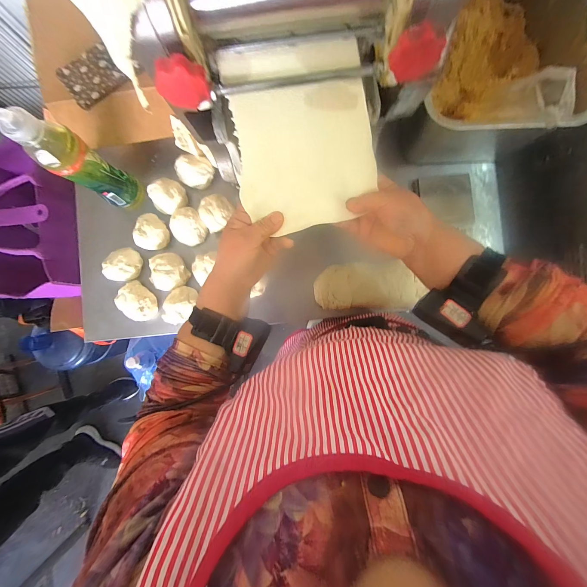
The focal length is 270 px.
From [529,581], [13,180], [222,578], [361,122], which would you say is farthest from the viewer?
[13,180]

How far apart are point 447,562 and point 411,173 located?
22.63 inches

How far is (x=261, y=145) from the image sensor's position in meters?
0.302

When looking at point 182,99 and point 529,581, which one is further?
point 182,99

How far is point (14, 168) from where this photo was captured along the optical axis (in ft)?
2.010

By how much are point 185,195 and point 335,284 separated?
346 mm

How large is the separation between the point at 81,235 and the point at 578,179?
0.951m

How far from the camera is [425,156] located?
1.662 ft

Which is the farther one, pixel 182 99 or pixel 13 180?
pixel 13 180

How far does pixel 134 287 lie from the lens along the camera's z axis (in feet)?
1.682

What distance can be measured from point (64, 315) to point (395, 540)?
87.6 cm

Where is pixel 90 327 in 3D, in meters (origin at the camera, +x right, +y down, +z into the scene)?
(-0.409, 0.067, 0.542)

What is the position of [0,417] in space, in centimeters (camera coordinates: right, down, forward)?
(-117.9, 49.6, 109.6)

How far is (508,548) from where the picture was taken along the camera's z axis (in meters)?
0.132

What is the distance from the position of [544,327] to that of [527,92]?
0.292 meters

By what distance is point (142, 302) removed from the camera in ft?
1.668

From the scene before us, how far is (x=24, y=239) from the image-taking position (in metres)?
0.616

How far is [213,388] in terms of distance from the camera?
0.331m

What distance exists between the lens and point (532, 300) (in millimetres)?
244

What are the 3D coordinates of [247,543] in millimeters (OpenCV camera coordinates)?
(-26, 141, 153)

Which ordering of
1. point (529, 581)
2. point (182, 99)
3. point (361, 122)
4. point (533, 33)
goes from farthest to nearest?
1. point (533, 33)
2. point (361, 122)
3. point (182, 99)
4. point (529, 581)

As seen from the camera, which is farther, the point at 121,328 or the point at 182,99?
the point at 121,328

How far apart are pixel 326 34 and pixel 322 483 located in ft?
1.355
